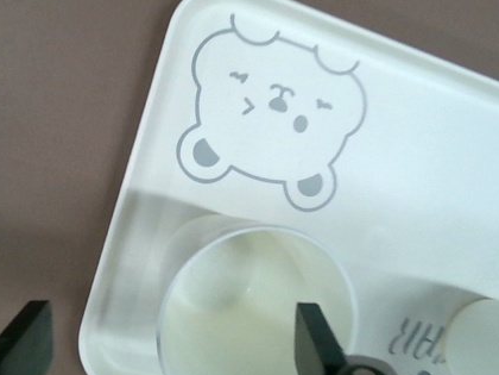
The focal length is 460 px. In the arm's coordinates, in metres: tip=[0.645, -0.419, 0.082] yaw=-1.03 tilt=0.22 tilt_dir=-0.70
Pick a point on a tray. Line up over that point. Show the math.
Tray: at (459, 177)
Where the gripper would land: (153, 279)
Error right in the image: about 0.186 m
Error up in the image: about 0.045 m
Image right, in the arm's axes = (cos(yaw), sin(yaw)) = (cos(-1.03), sin(-1.03)) = (0.515, -0.857)
Image up, in the arm's axes = (-sin(yaw), cos(yaw)) = (0.857, 0.515)
Move = error right * image right + error up * image up = 0.186 * (0.515, -0.857) + 0.045 * (0.857, 0.515) = (0.134, -0.136) m
Target = tip + move = (0.645, -0.419) + (0.134, -0.136) = (0.779, -0.555) m
Length of the move = sqrt(0.134^2 + (-0.136)^2) = 0.191 m
Lined up already (within 0.02 m)? 0.191 >= 0.02, so no
